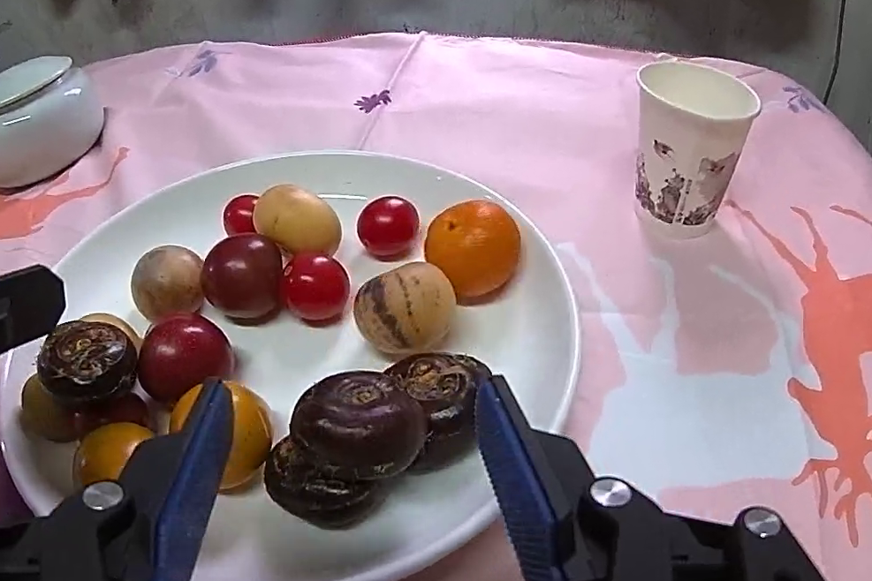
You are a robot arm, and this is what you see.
The true width of the dark purple-brown fruit near (357, 422) is four centimetres.
